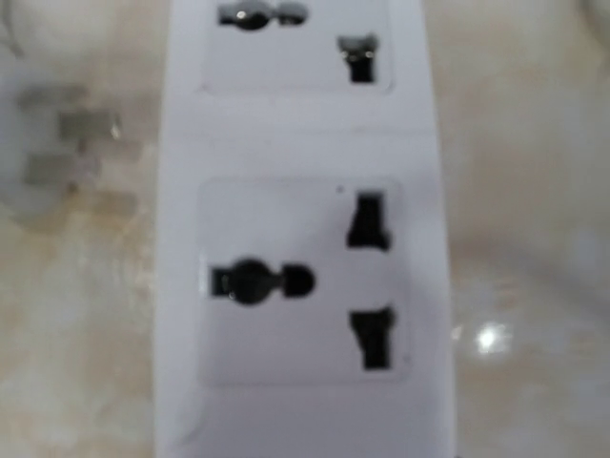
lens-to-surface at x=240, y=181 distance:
0.080 m
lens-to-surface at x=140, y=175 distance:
0.117 m
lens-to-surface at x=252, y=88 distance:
0.084 m
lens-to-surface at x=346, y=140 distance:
0.083 m
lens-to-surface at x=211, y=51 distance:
0.085 m
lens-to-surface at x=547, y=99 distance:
0.134 m
